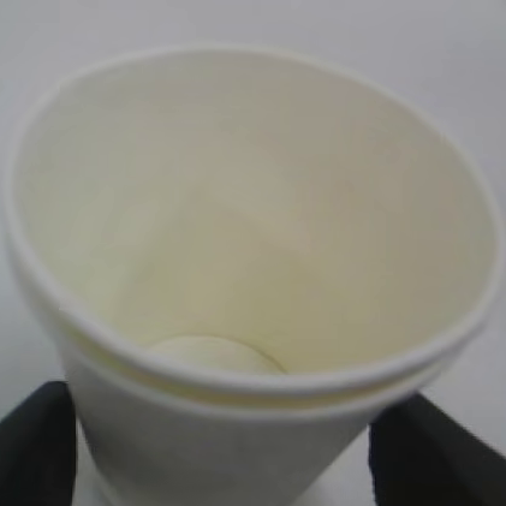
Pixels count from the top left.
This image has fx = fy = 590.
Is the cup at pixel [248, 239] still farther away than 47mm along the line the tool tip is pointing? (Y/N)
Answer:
N.
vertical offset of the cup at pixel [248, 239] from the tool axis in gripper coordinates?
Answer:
Up 30mm.
